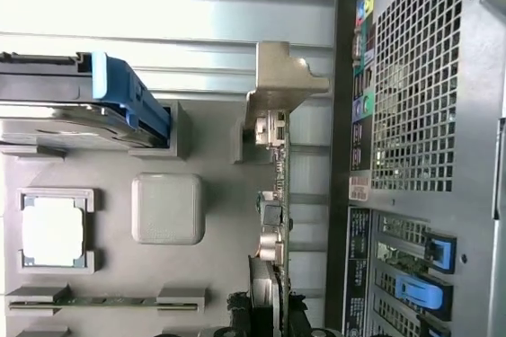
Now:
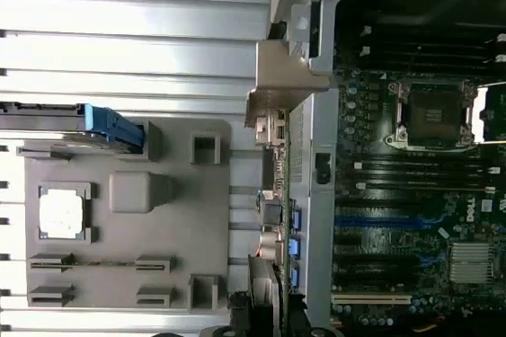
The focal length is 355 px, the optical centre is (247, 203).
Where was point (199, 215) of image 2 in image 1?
[241, 233]
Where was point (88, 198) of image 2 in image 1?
[90, 210]
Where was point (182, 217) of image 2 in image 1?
[219, 236]
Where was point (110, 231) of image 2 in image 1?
[120, 255]
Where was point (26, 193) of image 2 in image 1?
[5, 203]
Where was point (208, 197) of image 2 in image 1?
[253, 208]
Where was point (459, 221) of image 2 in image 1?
out of view
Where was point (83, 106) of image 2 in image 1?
[88, 57]
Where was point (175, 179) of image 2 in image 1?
[210, 184]
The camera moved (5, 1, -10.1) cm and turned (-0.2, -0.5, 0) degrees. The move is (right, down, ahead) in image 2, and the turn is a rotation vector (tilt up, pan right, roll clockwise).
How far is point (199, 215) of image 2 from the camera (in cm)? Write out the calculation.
Same point in image 1: (241, 233)
Lens distortion: small
With the camera's turn undone = (241, 233) rotated by (0.2, 0.5, 0) degrees = (244, 232)
Shift in x = 244 - 199 = 45 px
Pixels from centre = 244 - 247 = -3 px
Depth = (focal length * move right - pixels from centre * move ahead) / shift = (355 * 5 - (-3) * (-10.1)) / 45 = (1775 - 30.3) / 45 = 1744.7 / 45 = 38.8 cm
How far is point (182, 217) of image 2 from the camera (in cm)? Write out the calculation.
Same point in image 1: (219, 236)
Lens distortion: small
With the camera's turn undone = (219, 236) rotated by (0.2, 0.5, 0) degrees = (222, 235)
Shift in x = 222 - 182 = 40 px
Pixels from centre = 222 - 247 = -25 px
Depth = (focal length * move right - pixels from centre * move ahead) / shift = (355 * 5 - (-25) * (-10.1)) / 40 = (1775 - 252.5) / 40 = 1522.5 / 40 = 38.1 cm
